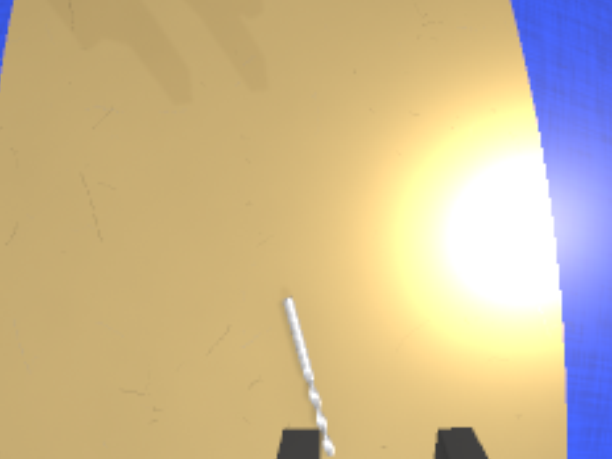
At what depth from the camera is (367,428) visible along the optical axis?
0.580 ft

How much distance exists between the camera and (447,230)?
0.196 meters

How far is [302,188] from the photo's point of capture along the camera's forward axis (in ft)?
0.634

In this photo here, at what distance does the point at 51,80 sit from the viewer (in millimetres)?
193

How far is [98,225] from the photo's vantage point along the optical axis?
0.598 ft

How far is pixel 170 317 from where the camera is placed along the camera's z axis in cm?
17.8

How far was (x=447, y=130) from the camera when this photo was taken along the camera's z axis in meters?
0.206

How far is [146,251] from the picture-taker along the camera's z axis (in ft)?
0.597

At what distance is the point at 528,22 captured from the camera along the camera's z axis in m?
0.225
